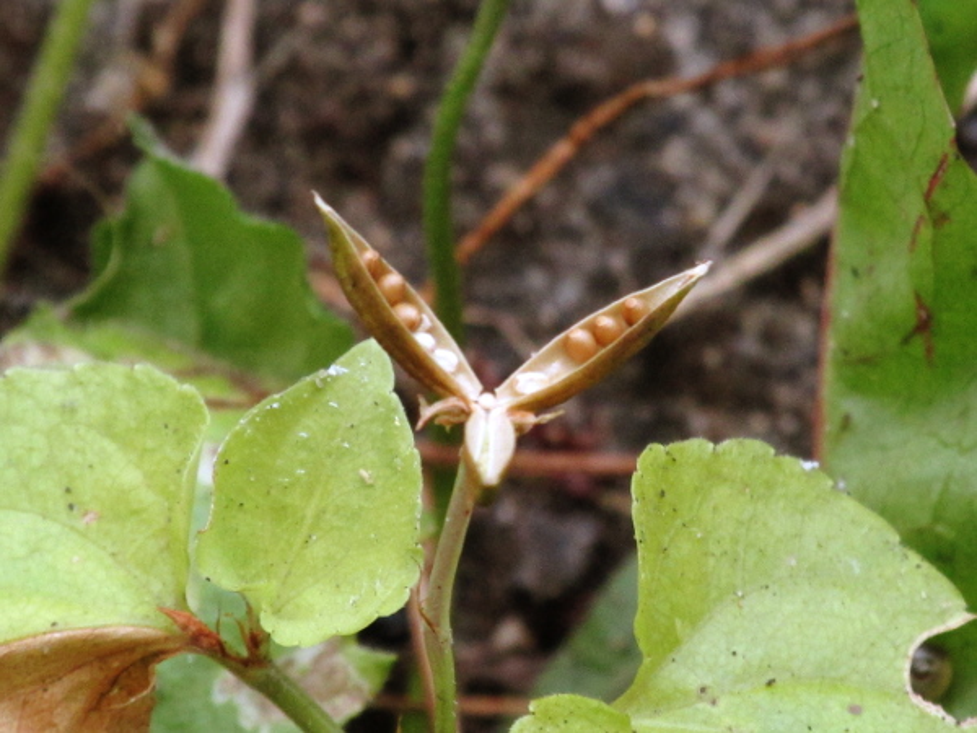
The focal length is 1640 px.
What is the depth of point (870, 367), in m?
0.11
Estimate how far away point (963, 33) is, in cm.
11.0
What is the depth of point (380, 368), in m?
0.09
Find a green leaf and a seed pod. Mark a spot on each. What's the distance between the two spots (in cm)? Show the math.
Green leaf: at (318, 502), depth ≈ 9.0 cm
Seed pod: at (578, 377), depth ≈ 9.0 cm
Difference across the image ≈ 1.6 cm
Depth difference = 9.0 − 9.0 = 0.0 cm
Straight-line distance = √(difference across the image² + depth difference²) = √(1.6² + 0.0²) = 1.6 cm
